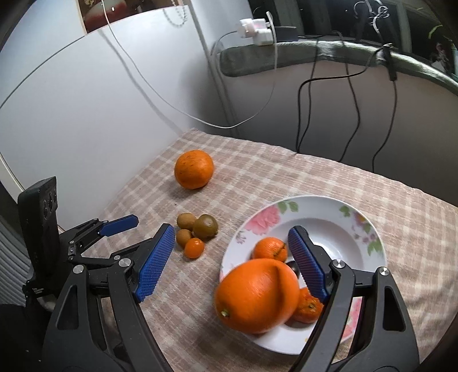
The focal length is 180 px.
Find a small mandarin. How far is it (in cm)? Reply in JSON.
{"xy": [270, 248], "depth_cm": 16.5}
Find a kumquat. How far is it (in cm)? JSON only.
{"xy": [194, 247], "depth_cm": 21.1}
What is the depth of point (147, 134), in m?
0.409
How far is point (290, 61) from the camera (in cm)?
31.0
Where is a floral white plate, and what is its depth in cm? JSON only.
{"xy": [369, 257], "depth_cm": 13.0}
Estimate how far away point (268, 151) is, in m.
0.332
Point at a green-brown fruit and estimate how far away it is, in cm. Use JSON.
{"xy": [205, 226], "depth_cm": 22.5}
